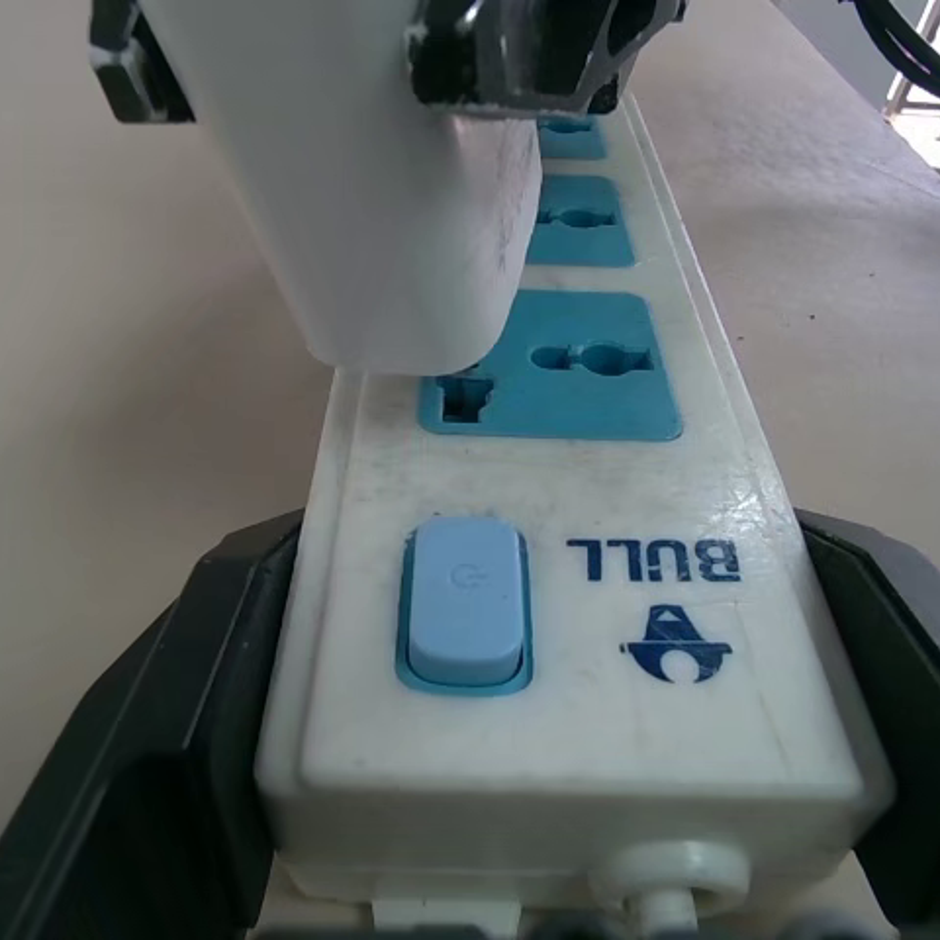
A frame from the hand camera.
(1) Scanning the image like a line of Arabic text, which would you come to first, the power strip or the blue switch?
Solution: the power strip
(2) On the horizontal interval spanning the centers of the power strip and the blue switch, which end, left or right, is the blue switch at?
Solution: left
